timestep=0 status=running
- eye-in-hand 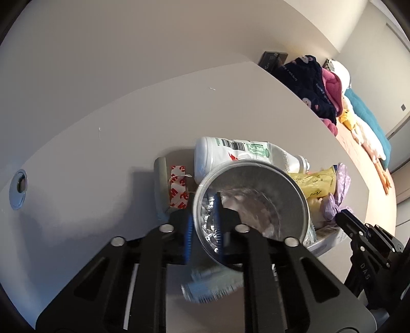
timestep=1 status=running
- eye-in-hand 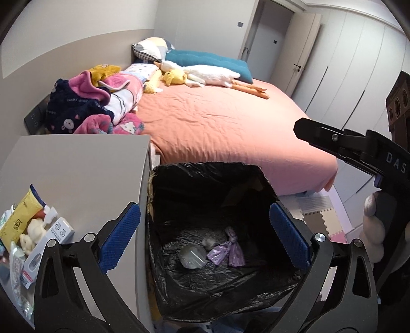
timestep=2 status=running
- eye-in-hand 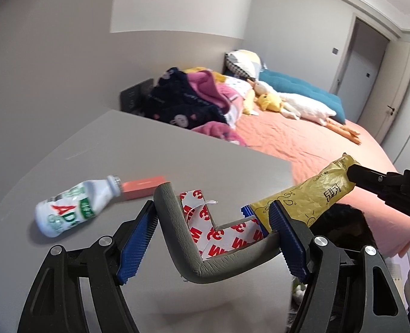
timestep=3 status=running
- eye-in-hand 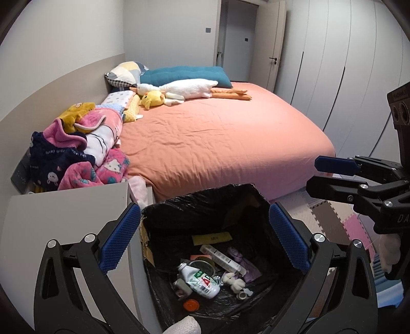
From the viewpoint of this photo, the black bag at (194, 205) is 405 millimeters away.
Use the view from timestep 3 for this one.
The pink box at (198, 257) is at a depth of 420 millimeters.
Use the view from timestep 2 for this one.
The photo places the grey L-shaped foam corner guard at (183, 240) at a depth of 87 millimeters.
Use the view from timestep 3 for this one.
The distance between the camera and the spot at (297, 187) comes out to 1116 millimeters.
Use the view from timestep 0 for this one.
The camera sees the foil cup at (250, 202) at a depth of 131 millimeters.
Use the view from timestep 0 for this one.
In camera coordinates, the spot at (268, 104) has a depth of 278 millimeters.
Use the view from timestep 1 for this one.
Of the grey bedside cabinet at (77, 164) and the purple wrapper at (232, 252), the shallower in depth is the grey bedside cabinet.
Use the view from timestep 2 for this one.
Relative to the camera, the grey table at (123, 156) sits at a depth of 332 millimeters.
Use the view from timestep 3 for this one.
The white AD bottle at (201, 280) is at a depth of 361 millimeters.
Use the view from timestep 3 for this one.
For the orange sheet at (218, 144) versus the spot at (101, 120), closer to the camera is the spot at (101, 120).
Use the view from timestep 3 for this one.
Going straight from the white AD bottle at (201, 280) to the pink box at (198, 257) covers 77 millimeters.
